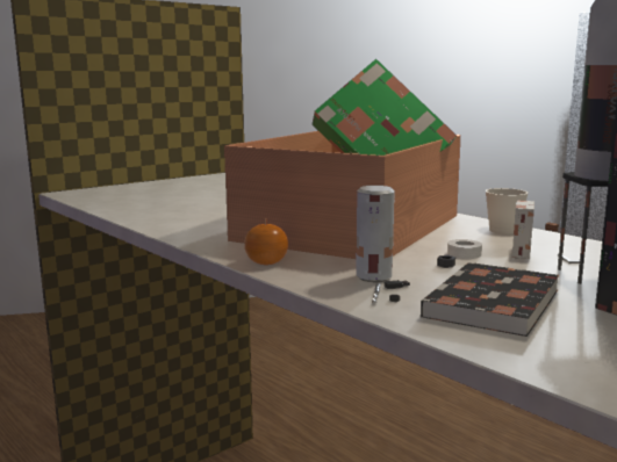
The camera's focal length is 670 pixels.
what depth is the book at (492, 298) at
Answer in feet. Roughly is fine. 3
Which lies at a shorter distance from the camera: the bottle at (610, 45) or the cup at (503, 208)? bottle
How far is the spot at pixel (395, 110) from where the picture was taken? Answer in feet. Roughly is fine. 4
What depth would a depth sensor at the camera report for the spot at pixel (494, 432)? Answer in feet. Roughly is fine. 7
